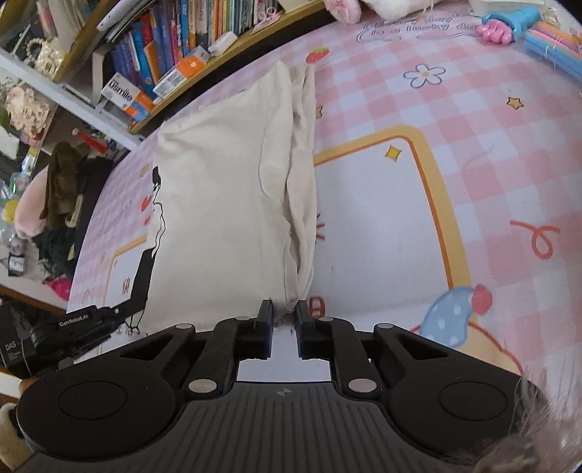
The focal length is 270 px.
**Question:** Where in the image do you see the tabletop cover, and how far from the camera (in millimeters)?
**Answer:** (491, 120), 146 mm

